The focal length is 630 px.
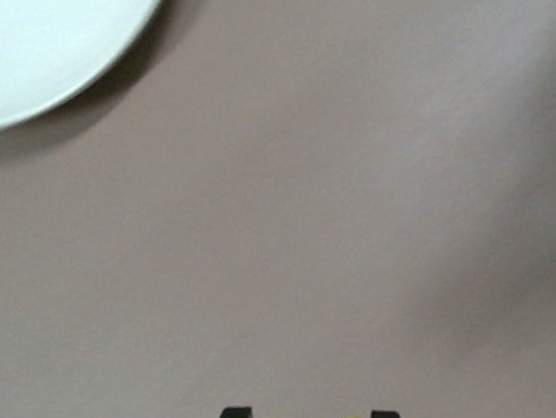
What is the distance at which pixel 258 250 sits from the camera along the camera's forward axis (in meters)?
0.285

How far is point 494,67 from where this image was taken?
0.909 feet

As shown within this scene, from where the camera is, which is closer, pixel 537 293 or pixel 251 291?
pixel 537 293

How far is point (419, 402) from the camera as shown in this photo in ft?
0.864

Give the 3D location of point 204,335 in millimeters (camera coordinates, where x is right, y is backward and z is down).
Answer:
(-32, -284, 56)

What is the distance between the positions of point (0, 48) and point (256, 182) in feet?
0.458

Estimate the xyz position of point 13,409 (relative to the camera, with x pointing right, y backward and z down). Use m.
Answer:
(-0.118, -0.295, 0.090)

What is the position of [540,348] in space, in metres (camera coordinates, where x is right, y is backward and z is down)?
(0.112, -0.257, 0.059)

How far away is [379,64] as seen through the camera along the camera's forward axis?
287 mm

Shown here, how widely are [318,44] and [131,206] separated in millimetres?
114

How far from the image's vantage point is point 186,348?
28.5 centimetres

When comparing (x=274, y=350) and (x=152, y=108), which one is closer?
(x=274, y=350)

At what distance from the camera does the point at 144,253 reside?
0.966 feet

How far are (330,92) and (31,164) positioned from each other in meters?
0.144

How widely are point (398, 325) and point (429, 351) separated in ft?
0.057

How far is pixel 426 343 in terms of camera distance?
266mm

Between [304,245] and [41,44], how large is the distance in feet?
0.514

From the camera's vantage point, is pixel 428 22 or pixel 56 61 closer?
pixel 428 22

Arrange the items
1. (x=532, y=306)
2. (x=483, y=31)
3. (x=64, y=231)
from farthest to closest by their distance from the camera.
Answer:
(x=64, y=231) → (x=483, y=31) → (x=532, y=306)

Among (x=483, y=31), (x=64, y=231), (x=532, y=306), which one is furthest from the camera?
(x=64, y=231)

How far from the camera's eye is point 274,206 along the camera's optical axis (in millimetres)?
287

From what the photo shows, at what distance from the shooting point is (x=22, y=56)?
0.313m

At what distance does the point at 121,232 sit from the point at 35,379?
0.250 feet
